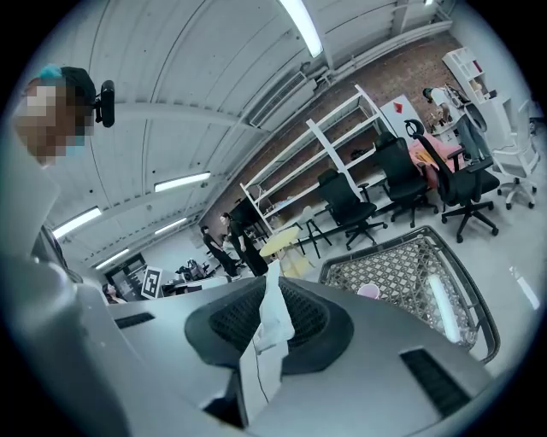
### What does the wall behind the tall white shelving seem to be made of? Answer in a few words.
Reddish-brown brick

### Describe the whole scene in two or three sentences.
A fisheye view shows a large indoor workspace with a pale ribbed ceiling and long strip lights. Black office chairs stand near tall white shelving, and a mesh basket sits in the foreground. Several people are around the room, including two in dark clothes standing in the background and one whose face is pixelated at the upper left.

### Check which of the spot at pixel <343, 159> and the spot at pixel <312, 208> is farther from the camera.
The spot at pixel <312, 208>.

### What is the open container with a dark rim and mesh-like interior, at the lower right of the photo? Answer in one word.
Basket

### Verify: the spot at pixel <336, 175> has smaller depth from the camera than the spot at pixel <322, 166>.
Yes.

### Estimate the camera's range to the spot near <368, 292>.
0.34 m.

